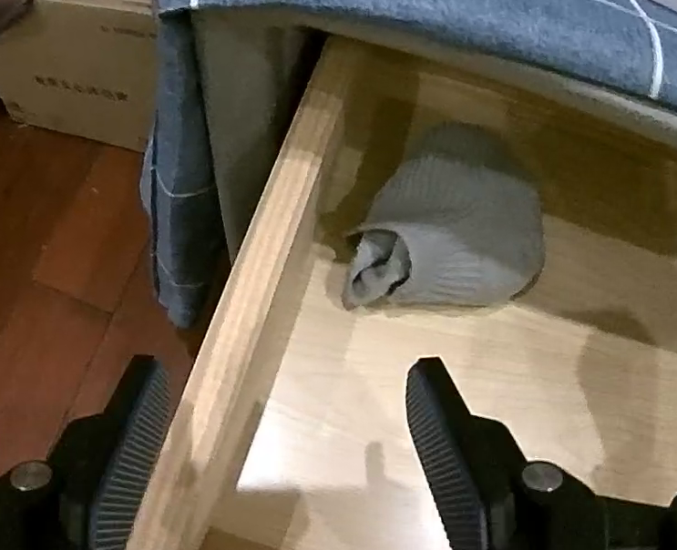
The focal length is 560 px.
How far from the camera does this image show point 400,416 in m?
0.230

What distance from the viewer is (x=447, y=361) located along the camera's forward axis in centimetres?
24.2

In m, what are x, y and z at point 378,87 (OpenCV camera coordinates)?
(0.023, -0.101, 0.292)

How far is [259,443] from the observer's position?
0.220 m

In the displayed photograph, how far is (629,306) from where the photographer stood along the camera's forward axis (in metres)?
0.261

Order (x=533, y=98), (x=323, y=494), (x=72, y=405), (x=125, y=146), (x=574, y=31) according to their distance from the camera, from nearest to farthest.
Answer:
(x=574, y=31) < (x=323, y=494) < (x=533, y=98) < (x=72, y=405) < (x=125, y=146)

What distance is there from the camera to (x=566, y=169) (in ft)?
0.945

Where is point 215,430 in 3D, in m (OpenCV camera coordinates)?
(-0.034, 0.044, 0.152)

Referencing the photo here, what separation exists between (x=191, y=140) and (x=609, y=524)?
184 millimetres

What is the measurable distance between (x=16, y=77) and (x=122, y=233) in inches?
8.66

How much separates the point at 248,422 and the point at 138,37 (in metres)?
0.369

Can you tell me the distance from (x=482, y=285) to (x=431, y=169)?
5.3cm

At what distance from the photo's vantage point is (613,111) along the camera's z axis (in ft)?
0.450

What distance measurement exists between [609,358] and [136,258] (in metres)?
0.468

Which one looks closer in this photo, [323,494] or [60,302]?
[323,494]

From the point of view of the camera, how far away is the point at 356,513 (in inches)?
8.41

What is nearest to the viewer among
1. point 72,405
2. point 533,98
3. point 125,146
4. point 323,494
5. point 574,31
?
point 574,31

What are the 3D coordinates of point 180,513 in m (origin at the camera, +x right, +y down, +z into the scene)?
(-0.042, 0.067, 0.142)

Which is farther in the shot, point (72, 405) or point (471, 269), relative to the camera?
point (72, 405)

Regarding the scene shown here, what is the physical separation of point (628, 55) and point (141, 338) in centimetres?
50.2

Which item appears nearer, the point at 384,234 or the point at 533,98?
the point at 384,234

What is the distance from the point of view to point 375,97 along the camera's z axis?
0.949 feet

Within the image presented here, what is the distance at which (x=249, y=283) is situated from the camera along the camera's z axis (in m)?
0.168
